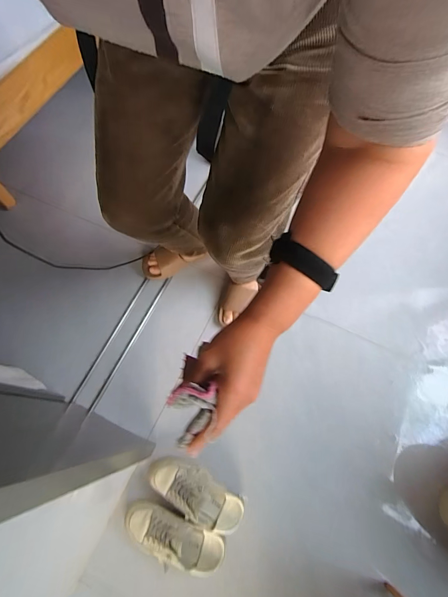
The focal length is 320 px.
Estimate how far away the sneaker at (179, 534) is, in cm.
69.9
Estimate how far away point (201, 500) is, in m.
0.69
